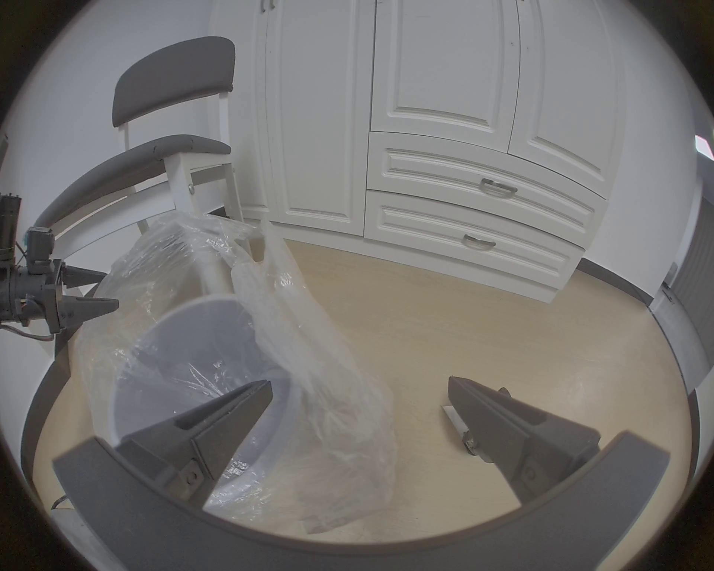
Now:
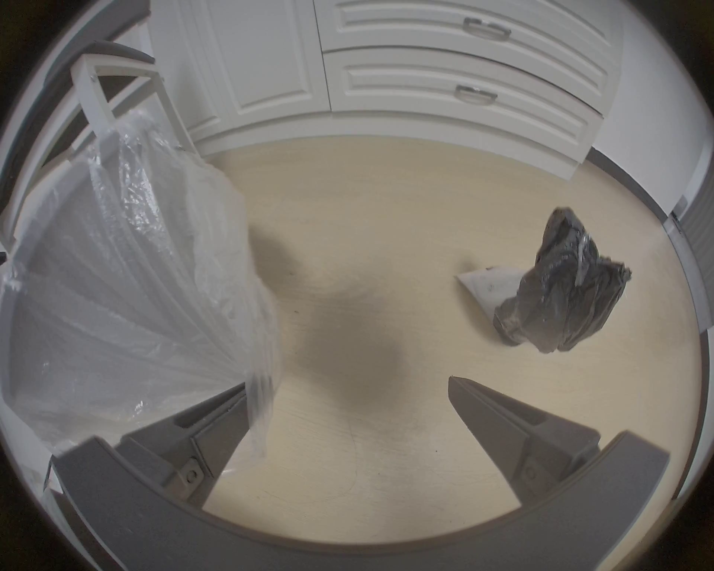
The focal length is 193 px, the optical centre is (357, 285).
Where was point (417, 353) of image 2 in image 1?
[409, 457]
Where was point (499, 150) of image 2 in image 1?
[492, 284]
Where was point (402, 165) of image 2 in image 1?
[414, 302]
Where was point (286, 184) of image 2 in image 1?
[323, 302]
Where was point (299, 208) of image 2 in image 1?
[334, 331]
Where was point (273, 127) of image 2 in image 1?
[314, 234]
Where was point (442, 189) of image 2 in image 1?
[442, 329]
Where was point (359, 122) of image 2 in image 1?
[384, 250]
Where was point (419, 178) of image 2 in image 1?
[425, 317]
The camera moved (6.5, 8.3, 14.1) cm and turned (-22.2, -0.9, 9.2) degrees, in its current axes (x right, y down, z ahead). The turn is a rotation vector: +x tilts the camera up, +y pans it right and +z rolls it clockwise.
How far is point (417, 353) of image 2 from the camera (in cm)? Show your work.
Same point in image 1: (409, 457)
Lens distortion: too large to triangulate
Depth by eye ≈ 20.7 cm
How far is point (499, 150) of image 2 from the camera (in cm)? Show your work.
Same point in image 1: (492, 284)
Lens distortion: too large to triangulate
Depth by eye ≈ 42.1 cm
